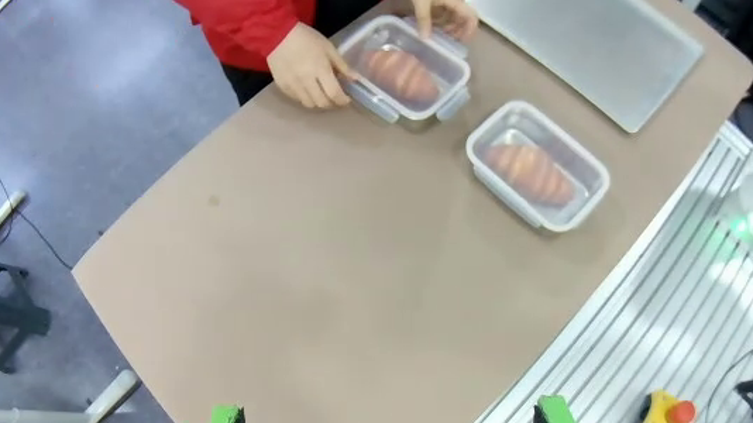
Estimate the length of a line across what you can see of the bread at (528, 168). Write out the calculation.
Real size ≈ 13.0 cm
Edge pixels: (501, 145), (567, 203)
Size in the image = √((567 − 501)² + (203 − 145)²) = 88 px
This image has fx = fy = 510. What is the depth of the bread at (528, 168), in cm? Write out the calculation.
Depth = focal length × real size ÷ size in the image = 510 × 13.0 ÷ 88 = 75.3 cm
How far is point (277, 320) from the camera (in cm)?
69.4
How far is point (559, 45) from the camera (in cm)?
80.4
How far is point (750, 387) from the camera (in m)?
0.689
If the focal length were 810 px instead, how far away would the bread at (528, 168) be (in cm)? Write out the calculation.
Depth = focal length × real size ÷ size in the image = 810 × 13.0 ÷ 88 = 119.7 cm
